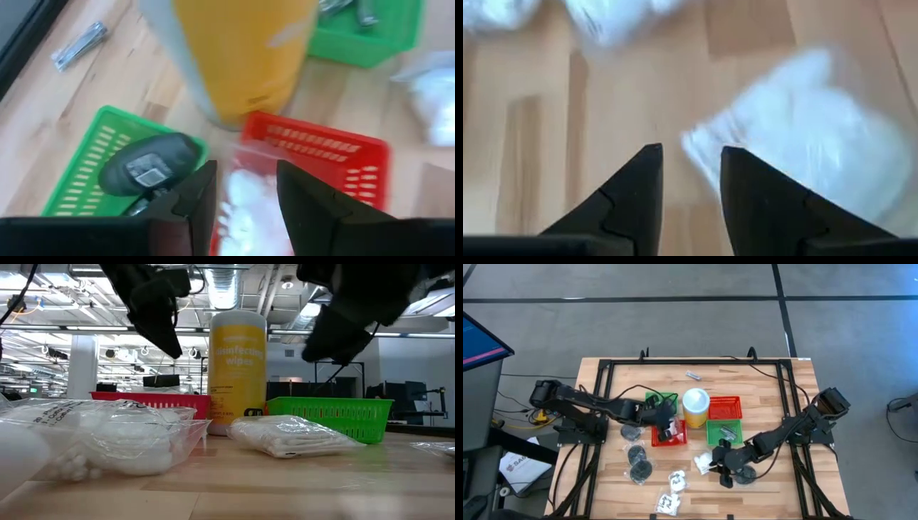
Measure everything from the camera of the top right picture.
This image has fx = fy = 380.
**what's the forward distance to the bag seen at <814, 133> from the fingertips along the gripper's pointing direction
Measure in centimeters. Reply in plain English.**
Projected onto the approach axis, the distance from the fingertips to the bag seen at <814, 133> comes to 4.3 cm.

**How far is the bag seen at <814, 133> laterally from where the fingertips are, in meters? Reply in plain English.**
The horizontal offset in the image from the tool tip to the bag seen at <814, 133> is 0.054 m right.

